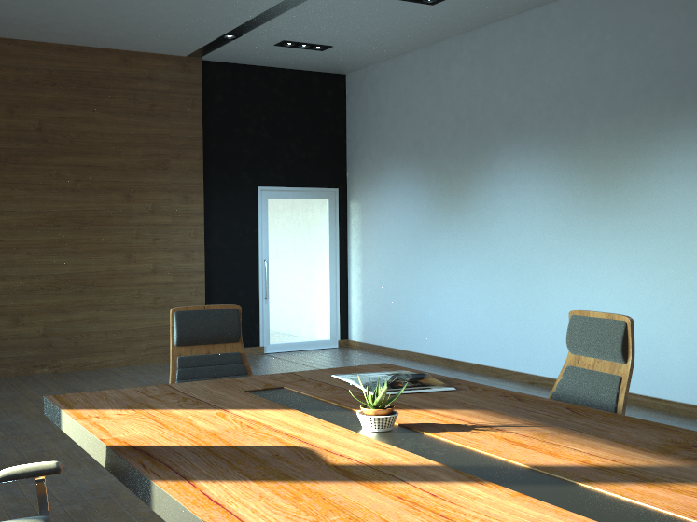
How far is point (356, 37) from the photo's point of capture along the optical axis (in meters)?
9.24

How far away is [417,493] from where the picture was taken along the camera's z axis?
7.07 feet

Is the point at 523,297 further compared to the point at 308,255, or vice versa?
the point at 308,255

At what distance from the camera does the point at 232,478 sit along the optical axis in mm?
2280

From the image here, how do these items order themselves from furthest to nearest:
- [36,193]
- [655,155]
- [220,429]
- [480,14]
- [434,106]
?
[434,106]
[36,193]
[480,14]
[655,155]
[220,429]

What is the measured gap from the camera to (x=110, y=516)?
4320mm

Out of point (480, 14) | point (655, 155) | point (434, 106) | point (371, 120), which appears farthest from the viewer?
point (371, 120)

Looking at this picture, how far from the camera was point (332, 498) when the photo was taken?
2111 millimetres

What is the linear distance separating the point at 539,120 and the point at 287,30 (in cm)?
281

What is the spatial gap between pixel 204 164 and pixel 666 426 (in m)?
8.01

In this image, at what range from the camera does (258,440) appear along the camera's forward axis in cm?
272

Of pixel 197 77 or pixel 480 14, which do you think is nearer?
pixel 480 14

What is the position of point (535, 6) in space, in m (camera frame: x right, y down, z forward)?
(1.81, -2.48, 8.20)

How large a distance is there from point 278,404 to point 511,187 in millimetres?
5747

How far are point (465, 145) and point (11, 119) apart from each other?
16.4ft

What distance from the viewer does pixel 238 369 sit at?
4.37m

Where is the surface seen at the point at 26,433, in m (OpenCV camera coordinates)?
(-2.47, 1.33, 6.20)

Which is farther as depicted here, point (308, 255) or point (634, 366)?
point (308, 255)

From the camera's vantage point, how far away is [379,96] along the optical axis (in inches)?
417

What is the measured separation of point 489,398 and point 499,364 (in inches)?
215

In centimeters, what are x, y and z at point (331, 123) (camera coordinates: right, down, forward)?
(-23, -185, 1115)

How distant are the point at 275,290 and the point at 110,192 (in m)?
2.52

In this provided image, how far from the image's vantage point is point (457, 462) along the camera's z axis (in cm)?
247
